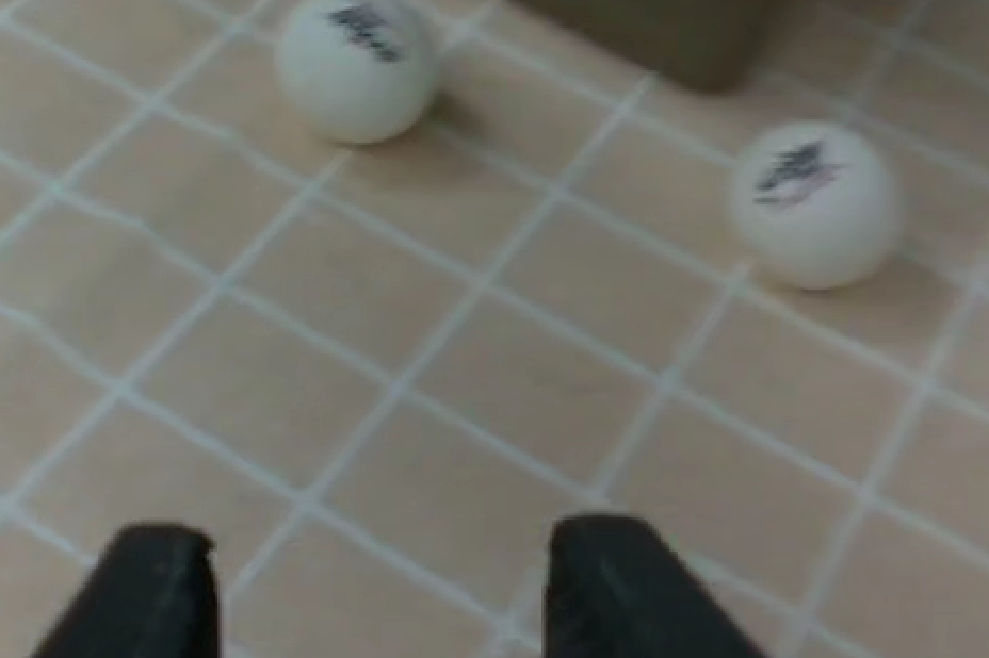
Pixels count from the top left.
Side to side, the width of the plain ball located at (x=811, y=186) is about 3.6 cm.
